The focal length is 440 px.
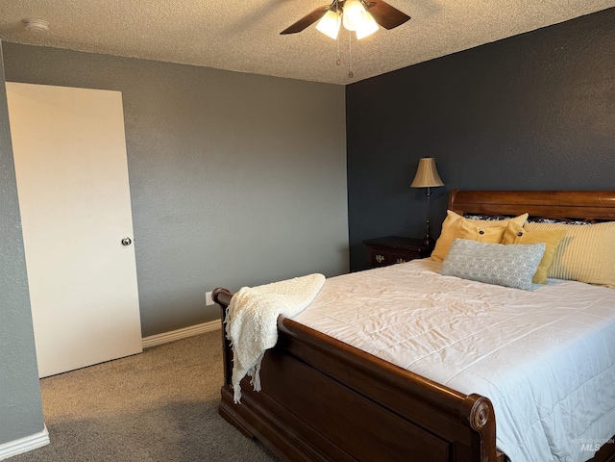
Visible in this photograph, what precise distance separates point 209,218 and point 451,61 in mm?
2431

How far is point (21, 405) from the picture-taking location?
224 centimetres

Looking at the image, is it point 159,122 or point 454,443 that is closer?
point 454,443

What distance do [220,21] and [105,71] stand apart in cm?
114

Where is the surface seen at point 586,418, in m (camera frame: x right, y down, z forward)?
(1.09, 0.73, 1.69)

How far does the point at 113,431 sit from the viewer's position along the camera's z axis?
2398mm

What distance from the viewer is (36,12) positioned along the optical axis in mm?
2459

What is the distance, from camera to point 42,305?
304 centimetres

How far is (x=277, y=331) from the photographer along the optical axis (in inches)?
78.7

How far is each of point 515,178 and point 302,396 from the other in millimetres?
2359

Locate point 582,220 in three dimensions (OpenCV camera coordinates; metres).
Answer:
(1.80, -0.07, 2.85)

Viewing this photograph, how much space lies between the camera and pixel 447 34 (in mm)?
3064

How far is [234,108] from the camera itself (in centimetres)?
390

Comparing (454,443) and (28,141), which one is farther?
(28,141)

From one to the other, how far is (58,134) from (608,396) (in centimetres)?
348

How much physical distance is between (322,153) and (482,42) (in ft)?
5.90

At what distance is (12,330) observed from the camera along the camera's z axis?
2.19 meters

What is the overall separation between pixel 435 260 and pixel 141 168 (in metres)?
2.40

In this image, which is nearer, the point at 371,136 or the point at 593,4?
the point at 593,4

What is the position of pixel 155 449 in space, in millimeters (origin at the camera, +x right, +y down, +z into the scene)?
(-781, 1116, 2234)

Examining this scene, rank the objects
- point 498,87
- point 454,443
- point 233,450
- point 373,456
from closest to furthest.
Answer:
1. point 454,443
2. point 373,456
3. point 233,450
4. point 498,87

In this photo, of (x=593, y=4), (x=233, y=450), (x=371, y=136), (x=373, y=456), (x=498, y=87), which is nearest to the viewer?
(x=373, y=456)

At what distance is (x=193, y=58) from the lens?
3453mm
